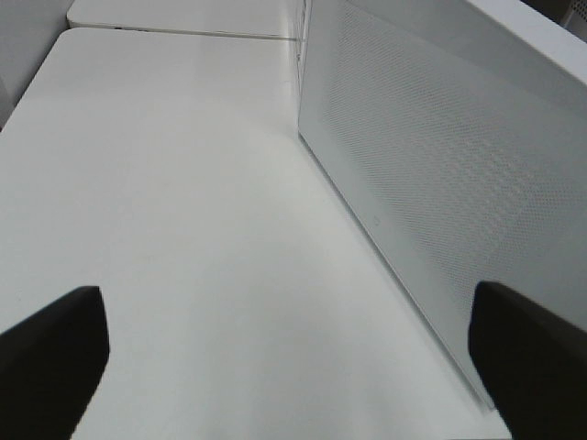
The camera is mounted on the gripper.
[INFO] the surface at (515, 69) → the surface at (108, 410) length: 32.2 cm
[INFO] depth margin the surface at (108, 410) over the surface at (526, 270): 5.2 cm
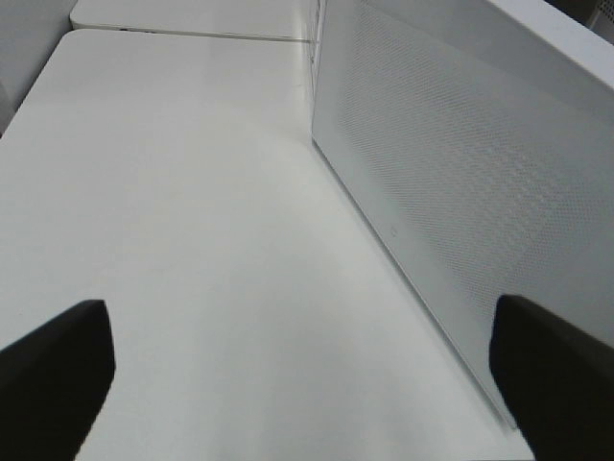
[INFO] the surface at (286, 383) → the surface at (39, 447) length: 26.0 cm
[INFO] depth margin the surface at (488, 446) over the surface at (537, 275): 5.4 cm
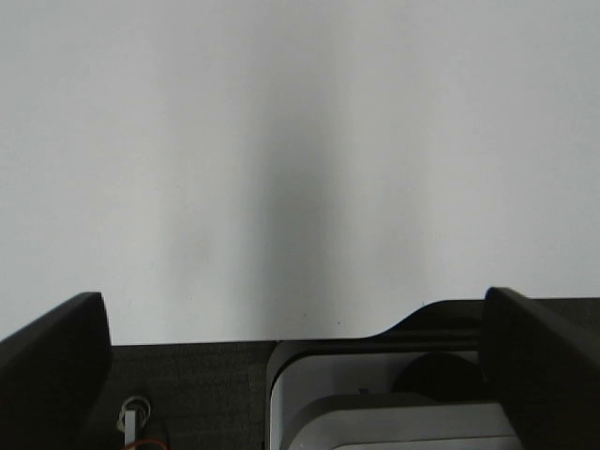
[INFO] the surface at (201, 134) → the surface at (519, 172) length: 22.7 cm
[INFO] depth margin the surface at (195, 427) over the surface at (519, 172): 79.9 cm
